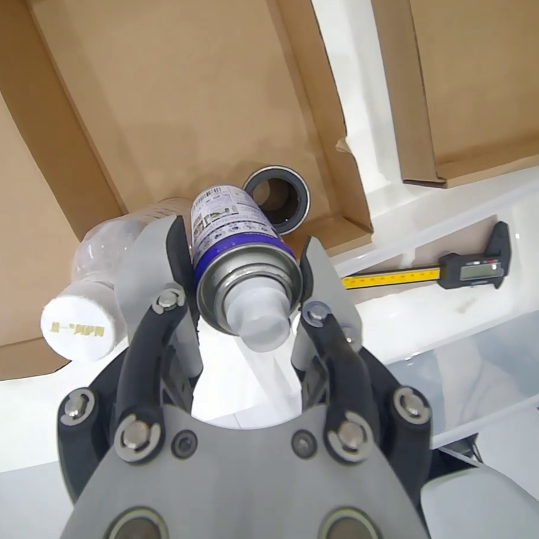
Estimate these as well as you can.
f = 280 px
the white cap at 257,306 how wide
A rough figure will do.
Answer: approximately 2 cm
